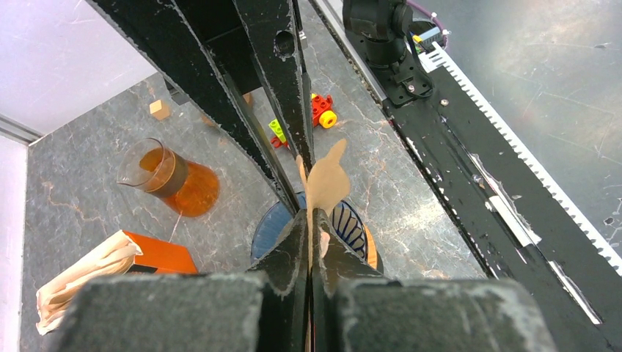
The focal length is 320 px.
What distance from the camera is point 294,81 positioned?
12.5 centimetres

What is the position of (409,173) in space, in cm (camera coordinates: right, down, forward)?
(13.4, -0.5, 45.4)

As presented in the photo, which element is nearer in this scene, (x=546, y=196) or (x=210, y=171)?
(x=546, y=196)

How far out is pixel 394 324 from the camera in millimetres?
31

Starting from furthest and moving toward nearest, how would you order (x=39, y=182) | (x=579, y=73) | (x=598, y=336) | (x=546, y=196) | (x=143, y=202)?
(x=39, y=182), (x=143, y=202), (x=579, y=73), (x=546, y=196), (x=598, y=336)

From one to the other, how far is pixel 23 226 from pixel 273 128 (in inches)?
21.89

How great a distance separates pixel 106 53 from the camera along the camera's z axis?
25.62 inches

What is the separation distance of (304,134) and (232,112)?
0.103 ft

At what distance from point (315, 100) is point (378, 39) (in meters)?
0.131

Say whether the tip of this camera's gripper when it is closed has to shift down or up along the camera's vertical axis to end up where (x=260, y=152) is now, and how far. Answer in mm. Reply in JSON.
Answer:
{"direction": "up", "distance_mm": 29}

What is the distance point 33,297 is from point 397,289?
2.447 feet

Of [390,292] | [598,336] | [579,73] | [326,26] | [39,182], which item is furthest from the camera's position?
[39,182]

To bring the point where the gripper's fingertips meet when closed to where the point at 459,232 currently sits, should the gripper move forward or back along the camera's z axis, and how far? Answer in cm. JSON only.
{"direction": "forward", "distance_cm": 26.7}

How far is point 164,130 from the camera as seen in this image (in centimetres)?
61.3

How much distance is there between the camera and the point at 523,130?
433mm

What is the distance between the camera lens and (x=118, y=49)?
2.137 feet

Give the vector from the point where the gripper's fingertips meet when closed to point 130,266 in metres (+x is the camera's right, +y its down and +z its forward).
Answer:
(-0.215, 0.086, 0.218)

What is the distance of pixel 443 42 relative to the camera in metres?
0.520

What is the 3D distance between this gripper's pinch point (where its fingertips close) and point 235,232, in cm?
37.0

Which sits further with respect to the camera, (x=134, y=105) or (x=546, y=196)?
(x=134, y=105)

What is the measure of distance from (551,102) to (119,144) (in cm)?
75.0

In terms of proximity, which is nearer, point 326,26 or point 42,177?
point 326,26

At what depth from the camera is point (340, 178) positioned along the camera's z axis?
153 mm

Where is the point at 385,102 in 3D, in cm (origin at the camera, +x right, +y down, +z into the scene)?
(11.1, -11.9, 50.7)

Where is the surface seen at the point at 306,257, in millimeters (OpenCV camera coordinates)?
(-3, 24, 93)

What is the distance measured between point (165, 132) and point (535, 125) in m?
0.619

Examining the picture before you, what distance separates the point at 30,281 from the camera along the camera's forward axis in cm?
56.2
